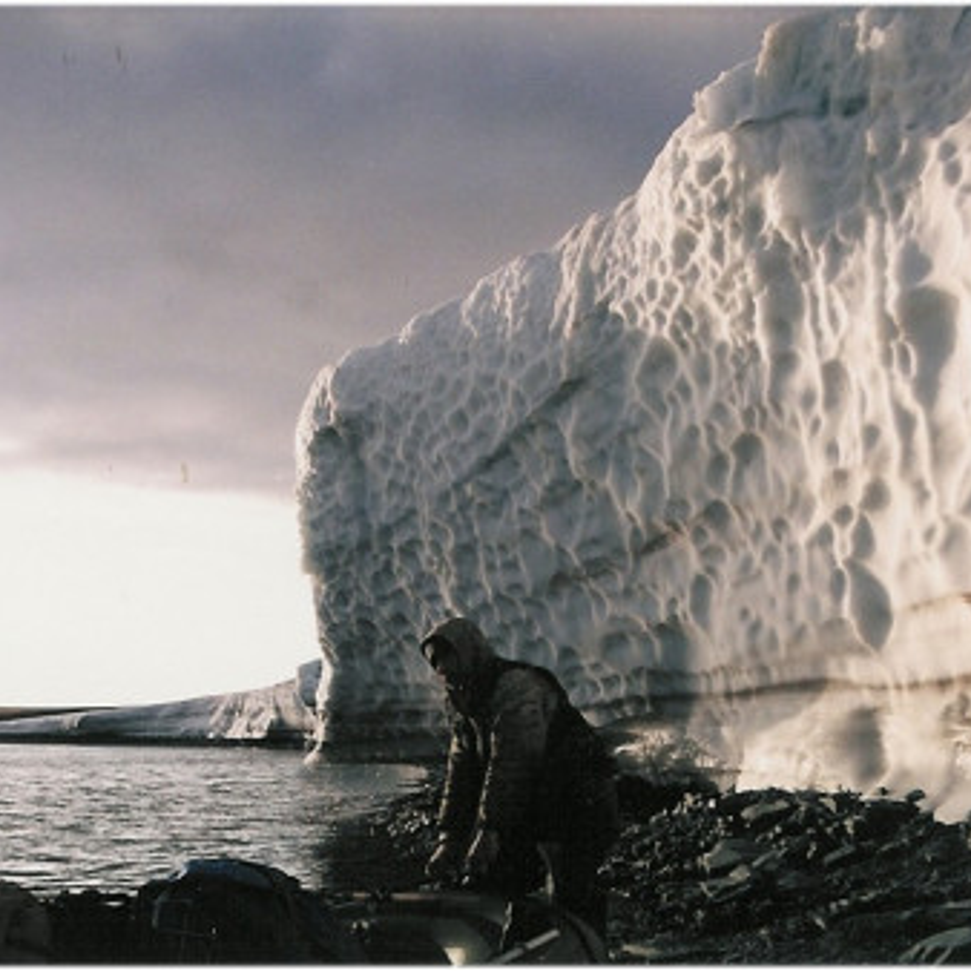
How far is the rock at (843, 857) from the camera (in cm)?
841.4
